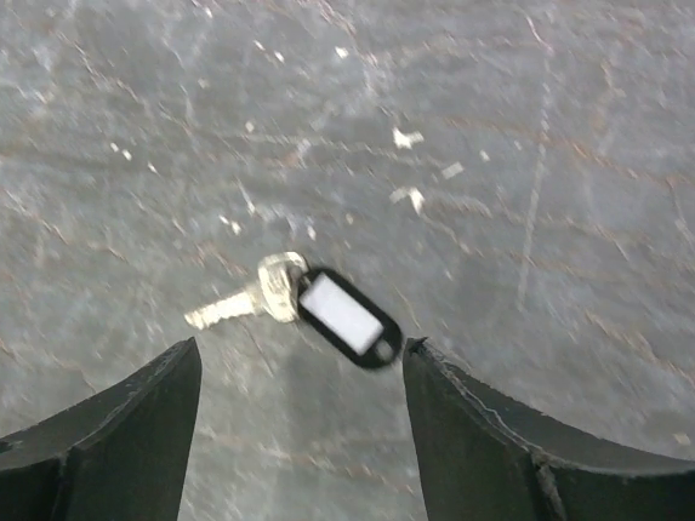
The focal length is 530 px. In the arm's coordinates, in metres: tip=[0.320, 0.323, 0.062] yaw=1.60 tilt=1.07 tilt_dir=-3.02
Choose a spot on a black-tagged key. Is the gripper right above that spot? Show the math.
Black-tagged key: pixel (357, 327)
Going straight down, the gripper lands at: (325, 359)
Gap right in the image ≈ 0.012 m
Gap up in the image ≈ 0.012 m
Image right, in the arm's axes = (cos(yaw), sin(yaw)) = (cos(1.60), sin(1.60)) = (-0.029, 1.000)
Image up, in the arm's axes = (-sin(yaw), cos(yaw)) = (-1.000, -0.029)
Move = gap right × image right + gap up × image up = 0.012 × (-0.029, 1.000) + 0.012 × (-1.000, -0.029) = (-0.012, 0.012) m
Goal = tip + move = (0.320, 0.323) + (-0.012, 0.012) = (0.308, 0.335) m
Length of the move = √((-0.012)² + 0.012²) = 0.017 m
Lined up (within 0.02 m)? 0.017 < 0.02, so yes
